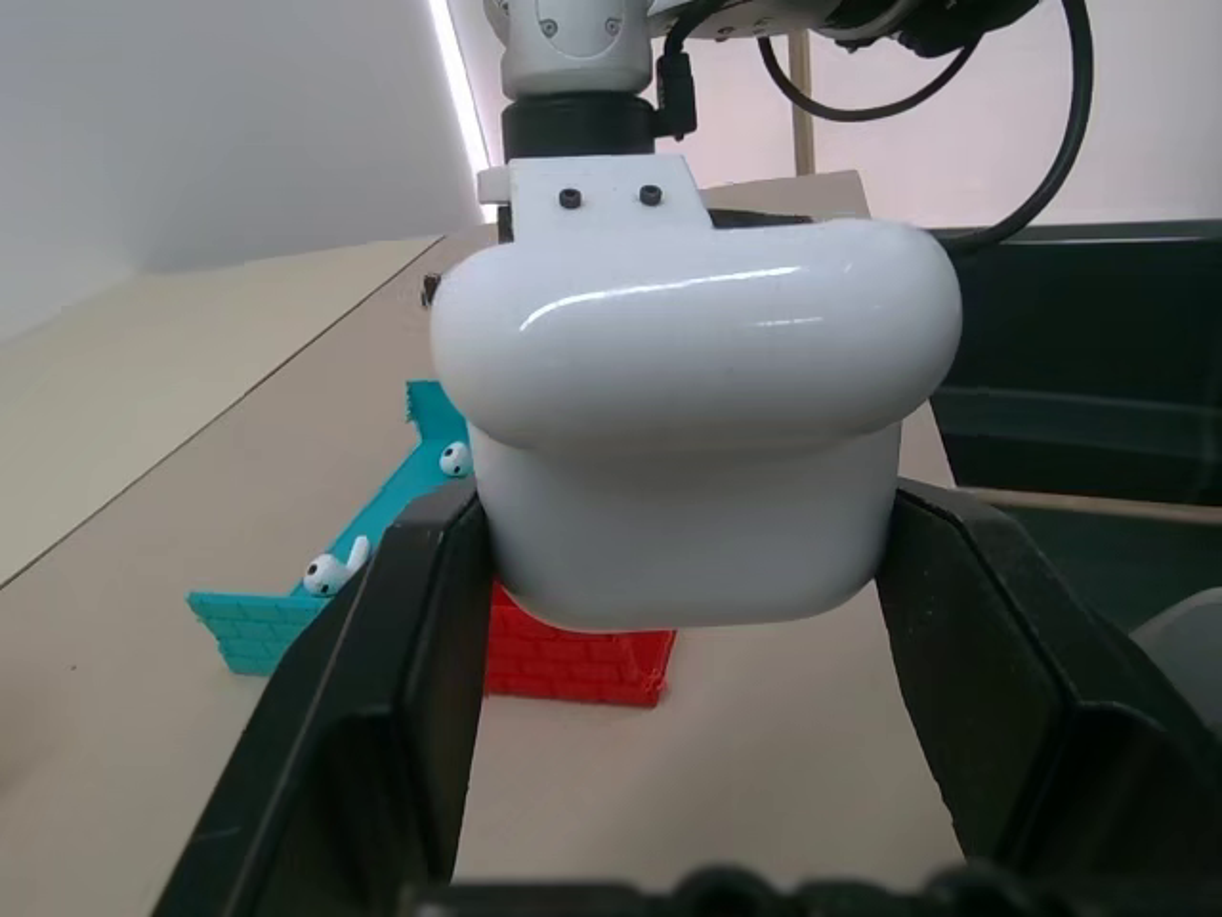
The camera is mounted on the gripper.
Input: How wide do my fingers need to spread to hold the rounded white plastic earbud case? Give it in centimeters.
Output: about 5.3cm
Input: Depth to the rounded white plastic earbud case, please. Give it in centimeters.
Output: about 7.2cm
